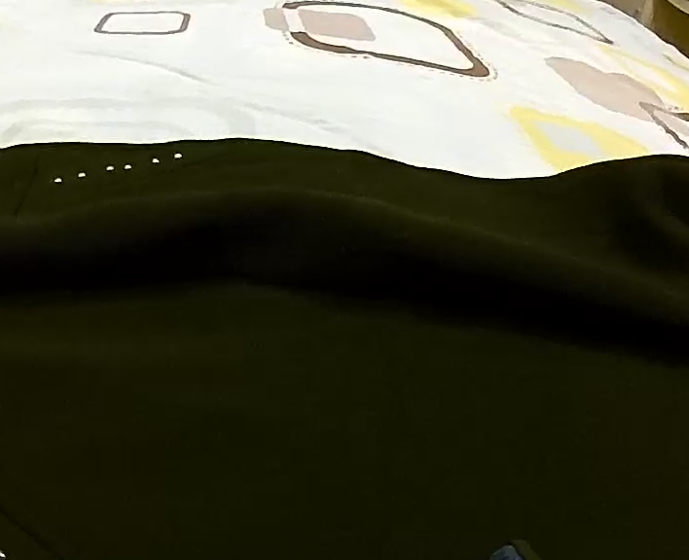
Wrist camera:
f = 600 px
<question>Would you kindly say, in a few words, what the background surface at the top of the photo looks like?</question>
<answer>White patterned bedding</answer>
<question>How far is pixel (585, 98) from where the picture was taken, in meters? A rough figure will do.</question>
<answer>Pixel (585, 98) sits about 0.71 m away.</answer>
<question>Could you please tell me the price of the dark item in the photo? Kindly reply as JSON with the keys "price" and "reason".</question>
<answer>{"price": null, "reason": "The price can't be told from the photo."}</answer>
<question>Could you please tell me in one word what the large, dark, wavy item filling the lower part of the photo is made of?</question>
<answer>Fabric</answer>
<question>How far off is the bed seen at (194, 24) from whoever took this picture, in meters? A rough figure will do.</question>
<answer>I'd estimate 0.66 m.</answer>
